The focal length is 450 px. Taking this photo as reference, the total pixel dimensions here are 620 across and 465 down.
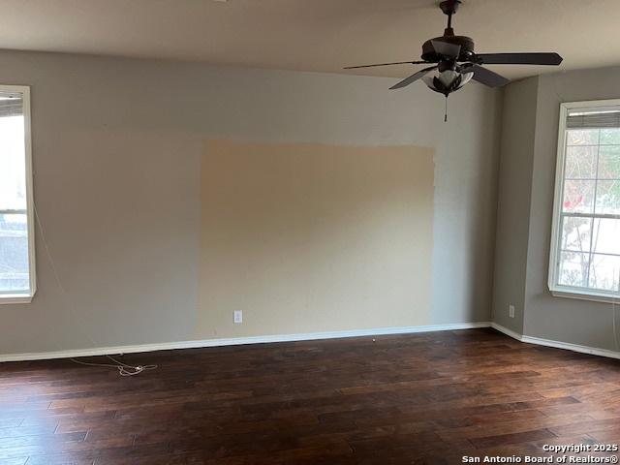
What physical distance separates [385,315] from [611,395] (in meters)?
1.96

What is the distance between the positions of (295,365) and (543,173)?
9.47 feet

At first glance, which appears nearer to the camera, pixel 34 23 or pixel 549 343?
pixel 34 23

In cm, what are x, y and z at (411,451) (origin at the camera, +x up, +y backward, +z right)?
(-122, -249, 56)

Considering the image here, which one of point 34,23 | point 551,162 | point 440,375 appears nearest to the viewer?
point 34,23

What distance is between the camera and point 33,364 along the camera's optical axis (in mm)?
3635

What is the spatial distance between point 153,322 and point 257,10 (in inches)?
107

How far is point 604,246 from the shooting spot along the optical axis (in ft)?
12.9

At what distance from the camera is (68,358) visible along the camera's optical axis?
3777 millimetres

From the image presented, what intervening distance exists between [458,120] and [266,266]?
95.9 inches

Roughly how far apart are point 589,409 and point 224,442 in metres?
2.41

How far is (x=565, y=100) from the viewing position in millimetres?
4039

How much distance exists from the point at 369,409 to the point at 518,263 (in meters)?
2.38

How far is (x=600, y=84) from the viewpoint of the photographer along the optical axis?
153 inches

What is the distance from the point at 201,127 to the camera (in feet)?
12.9

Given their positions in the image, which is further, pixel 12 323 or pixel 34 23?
pixel 12 323

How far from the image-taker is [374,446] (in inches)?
100.0

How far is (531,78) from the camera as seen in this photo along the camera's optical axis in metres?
4.23

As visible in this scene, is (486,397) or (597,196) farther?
(597,196)

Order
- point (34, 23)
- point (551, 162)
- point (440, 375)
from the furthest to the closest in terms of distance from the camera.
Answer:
1. point (551, 162)
2. point (440, 375)
3. point (34, 23)

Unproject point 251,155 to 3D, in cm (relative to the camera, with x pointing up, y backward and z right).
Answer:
(70, -407, -54)

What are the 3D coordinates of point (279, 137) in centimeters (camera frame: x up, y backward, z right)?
(88, -412, -28)

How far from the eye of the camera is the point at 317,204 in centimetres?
426
